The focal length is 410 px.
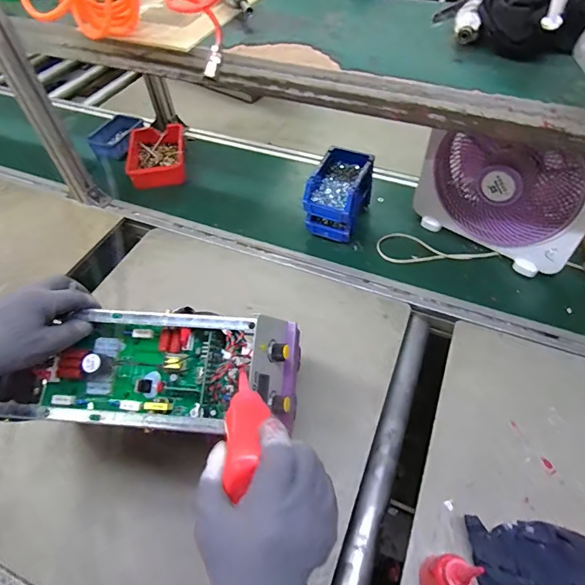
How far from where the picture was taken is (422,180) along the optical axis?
2.805ft

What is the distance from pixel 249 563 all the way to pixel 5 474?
0.541 meters

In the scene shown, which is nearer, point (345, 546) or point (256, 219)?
point (345, 546)

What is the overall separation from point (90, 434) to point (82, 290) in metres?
0.301

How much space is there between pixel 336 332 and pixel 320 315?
47 mm

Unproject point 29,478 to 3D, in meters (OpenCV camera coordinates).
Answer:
(-0.389, 0.273, 0.643)

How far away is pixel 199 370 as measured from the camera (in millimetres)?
491

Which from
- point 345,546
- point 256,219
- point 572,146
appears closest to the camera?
point 572,146

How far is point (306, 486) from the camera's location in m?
0.293

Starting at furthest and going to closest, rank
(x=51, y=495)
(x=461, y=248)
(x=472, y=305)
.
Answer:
(x=461, y=248) → (x=472, y=305) → (x=51, y=495)

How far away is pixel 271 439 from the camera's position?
30.2 cm

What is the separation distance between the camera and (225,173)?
1056mm

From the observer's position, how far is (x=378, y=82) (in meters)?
0.517

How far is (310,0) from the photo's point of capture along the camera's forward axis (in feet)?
2.324

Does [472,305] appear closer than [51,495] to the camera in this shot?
No

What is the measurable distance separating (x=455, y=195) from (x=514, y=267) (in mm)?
189

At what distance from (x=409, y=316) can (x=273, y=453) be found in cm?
53.5

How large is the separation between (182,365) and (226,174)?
69.9 cm

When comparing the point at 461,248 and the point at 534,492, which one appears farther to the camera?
the point at 461,248

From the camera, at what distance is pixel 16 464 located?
64.9 cm

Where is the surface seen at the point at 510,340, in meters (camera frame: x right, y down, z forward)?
(0.387, 0.083, 0.715)

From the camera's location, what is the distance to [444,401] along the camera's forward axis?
0.657m

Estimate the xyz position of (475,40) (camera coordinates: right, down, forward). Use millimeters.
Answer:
(256, -353, 539)
